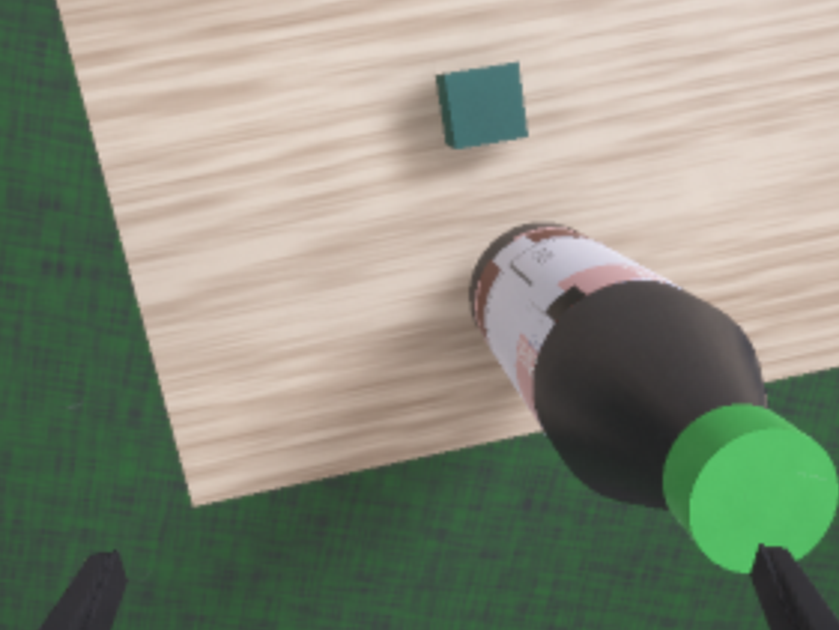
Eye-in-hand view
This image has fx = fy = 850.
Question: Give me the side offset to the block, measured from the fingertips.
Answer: 0.016 meters right

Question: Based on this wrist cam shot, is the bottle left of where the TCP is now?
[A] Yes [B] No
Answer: [B] No

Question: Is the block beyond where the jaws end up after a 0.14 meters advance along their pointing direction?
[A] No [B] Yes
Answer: [B] Yes

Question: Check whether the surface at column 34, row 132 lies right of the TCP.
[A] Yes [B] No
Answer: [B] No

